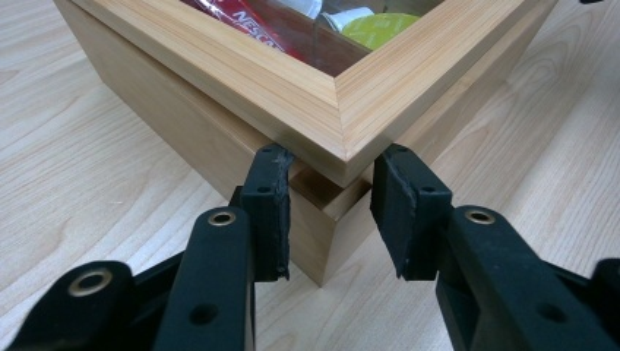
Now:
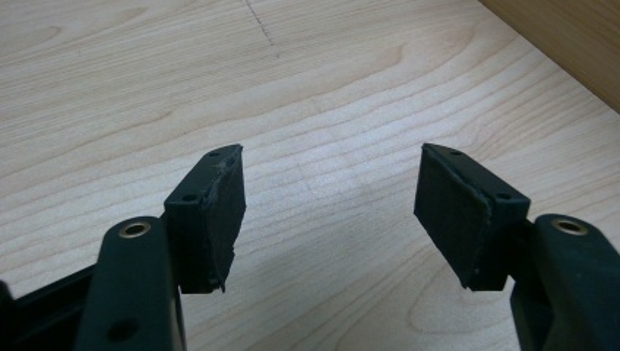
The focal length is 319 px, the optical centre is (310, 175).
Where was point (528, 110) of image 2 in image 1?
hidden
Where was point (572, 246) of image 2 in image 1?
on the gripper
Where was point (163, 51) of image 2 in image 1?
out of view
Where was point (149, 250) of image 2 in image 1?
on the gripper
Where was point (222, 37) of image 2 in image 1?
out of view
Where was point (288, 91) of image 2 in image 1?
out of view
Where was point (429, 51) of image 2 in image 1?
[96, 220]
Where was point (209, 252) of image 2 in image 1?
on the gripper
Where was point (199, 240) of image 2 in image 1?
on the gripper
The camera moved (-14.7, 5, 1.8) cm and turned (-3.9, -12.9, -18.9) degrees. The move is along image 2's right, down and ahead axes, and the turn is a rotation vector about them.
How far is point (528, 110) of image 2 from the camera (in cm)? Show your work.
Match in image 1: hidden, so can't triangulate
Estimated depth ~ 16.1 cm
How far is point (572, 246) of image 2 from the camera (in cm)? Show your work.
Match in image 1: it moves with the camera, so can't triangulate
Estimated depth ~ 6.2 cm
